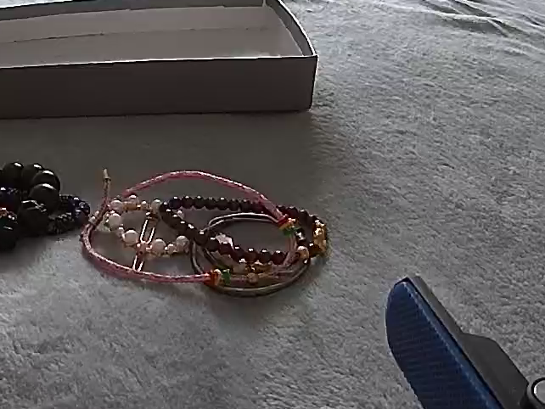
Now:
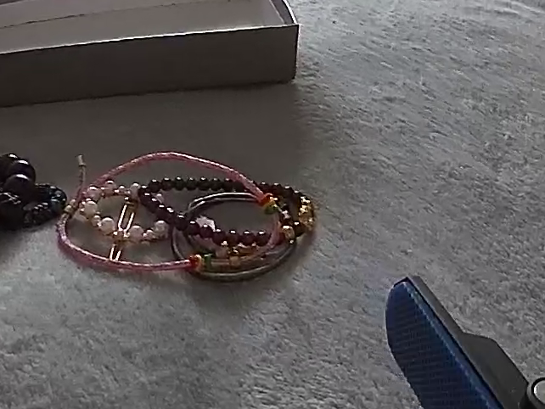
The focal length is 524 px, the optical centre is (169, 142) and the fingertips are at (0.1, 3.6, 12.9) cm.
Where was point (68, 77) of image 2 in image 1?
[89, 94]
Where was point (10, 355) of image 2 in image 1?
[37, 354]
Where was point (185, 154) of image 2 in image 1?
[209, 174]
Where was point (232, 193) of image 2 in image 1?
[250, 213]
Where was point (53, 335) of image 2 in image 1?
[79, 337]
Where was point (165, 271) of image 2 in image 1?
[186, 283]
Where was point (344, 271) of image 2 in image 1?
[355, 290]
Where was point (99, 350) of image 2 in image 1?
[123, 354]
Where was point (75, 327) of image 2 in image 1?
[99, 331]
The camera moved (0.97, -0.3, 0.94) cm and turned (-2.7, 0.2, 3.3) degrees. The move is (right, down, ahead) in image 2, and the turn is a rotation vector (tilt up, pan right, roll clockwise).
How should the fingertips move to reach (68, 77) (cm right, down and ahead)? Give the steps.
Match in image 1: (89, 94)
Lens distortion: too large to triangulate
Depth ≈ 31.6 cm
Right of the camera = (x − centre x) × depth / focal length = (68 − 169) × 31.6 / 524 = -6.1 cm
Down from the camera = (y − centre y) × depth / focal length = (77 − 142) × 31.6 / 524 = -3.9 cm
From the fingertips = (right, down, depth) − fingertips = (-6.1, -3.9, 31.6) − (0.1, 3.6, 12.9) = (-6.2, -7.5, 18.7) cm
Between the fingers? no
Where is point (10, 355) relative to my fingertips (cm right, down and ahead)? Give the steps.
Match in image 1: (37, 354)
Lens distortion: too large to triangulate
Depth ≈ 14.4 cm
Right of the camera ≈ -4.8 cm
Down from the camera ≈ 6.4 cm
From the fingertips = (right, down, depth) − fingertips = (-4.8, 6.4, 14.4) − (0.1, 3.6, 12.9) = (-4.9, 2.8, 1.5) cm
Between the fingers? no
